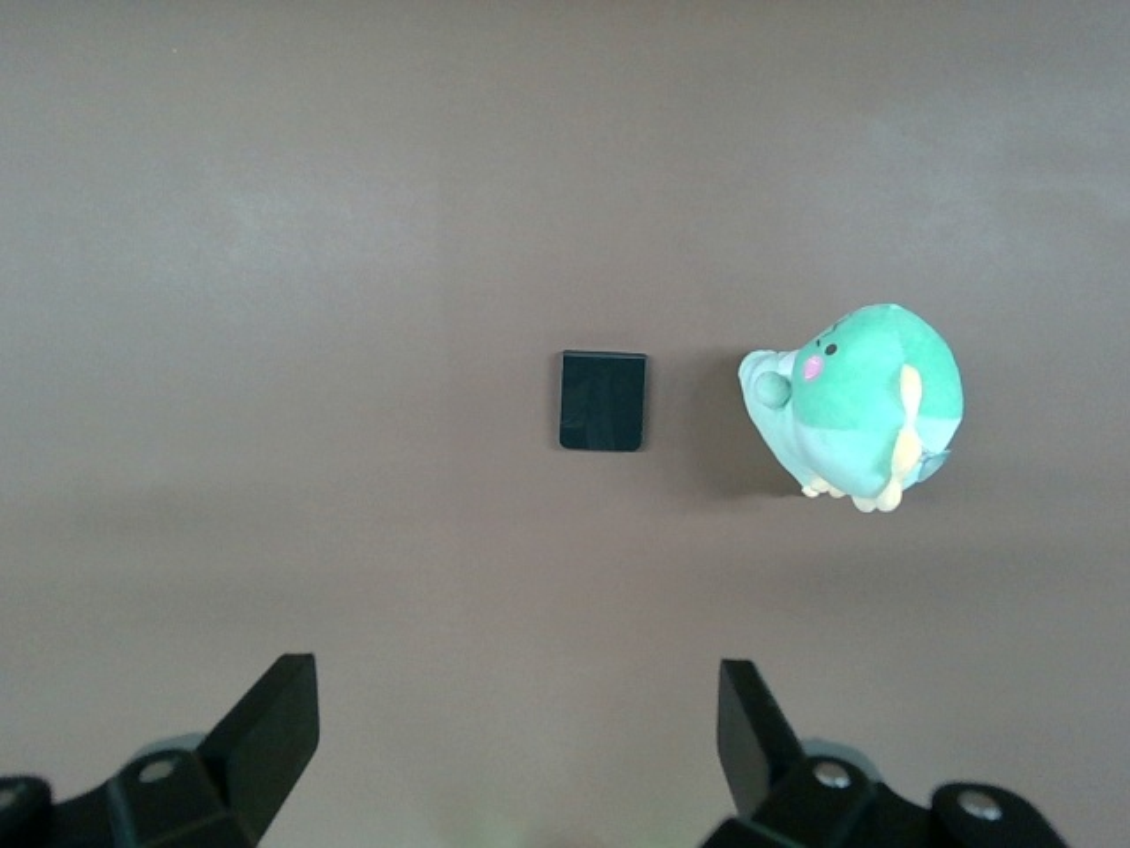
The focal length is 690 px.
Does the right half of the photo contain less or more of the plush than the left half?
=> more
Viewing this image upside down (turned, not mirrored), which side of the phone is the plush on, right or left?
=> left
